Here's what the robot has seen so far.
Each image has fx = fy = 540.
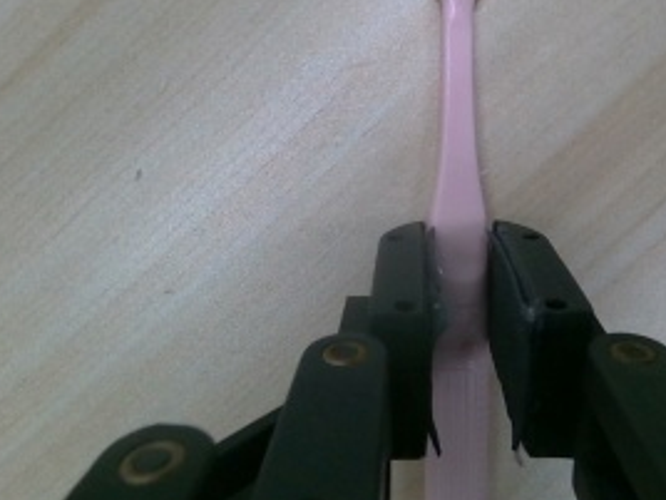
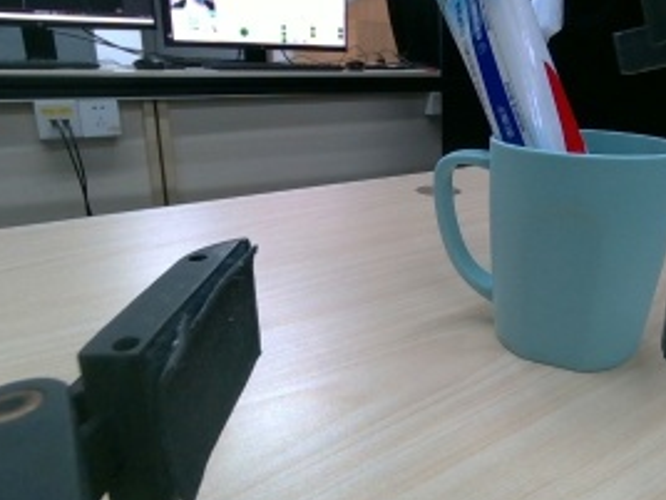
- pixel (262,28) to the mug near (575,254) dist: 176.4 cm
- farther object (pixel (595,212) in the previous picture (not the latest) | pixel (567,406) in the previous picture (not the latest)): pixel (595,212) in the previous picture (not the latest)
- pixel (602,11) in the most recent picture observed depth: 131.0 cm
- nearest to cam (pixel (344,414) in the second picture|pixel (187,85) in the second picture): pixel (344,414) in the second picture
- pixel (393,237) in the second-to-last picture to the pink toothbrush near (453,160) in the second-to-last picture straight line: 2.0 cm
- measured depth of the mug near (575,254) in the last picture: 21.7 cm
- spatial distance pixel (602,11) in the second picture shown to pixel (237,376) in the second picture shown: 155.4 cm
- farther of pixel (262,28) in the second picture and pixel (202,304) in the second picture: pixel (262,28) in the second picture
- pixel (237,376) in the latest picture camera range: 9.5 cm
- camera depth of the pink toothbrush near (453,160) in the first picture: 10.2 cm
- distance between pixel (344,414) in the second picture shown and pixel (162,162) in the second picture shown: 138.3 cm
